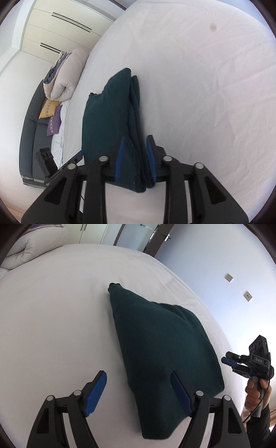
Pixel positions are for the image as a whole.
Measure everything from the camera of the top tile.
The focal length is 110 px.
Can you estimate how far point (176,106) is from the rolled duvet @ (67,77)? 1.126 m
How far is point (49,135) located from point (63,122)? 0.429 m
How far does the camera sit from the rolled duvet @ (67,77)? 0.903 m
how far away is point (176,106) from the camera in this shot 0.151 m
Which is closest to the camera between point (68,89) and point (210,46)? Point (210,46)
